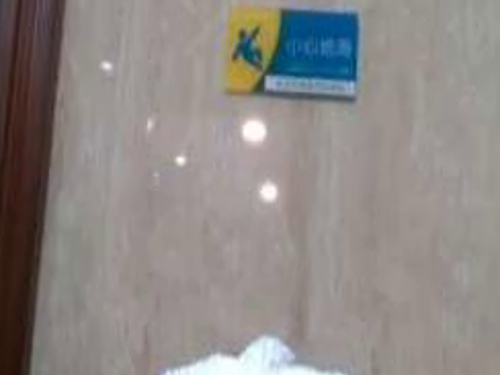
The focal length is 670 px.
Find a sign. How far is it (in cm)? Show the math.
Location: (283, 50)
Edges: (226, 49), (357, 54)
Span in pixels = sqrt((357 - 226)^2 + (54 - 49)^2) = 131 px
Real span: about 12.2 cm
Distance = focal length * real span / span in pixels = 670 * 12.2 / 131 = 62.4 cm
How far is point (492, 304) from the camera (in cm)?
56.5
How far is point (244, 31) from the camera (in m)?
0.631
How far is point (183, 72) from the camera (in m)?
0.635
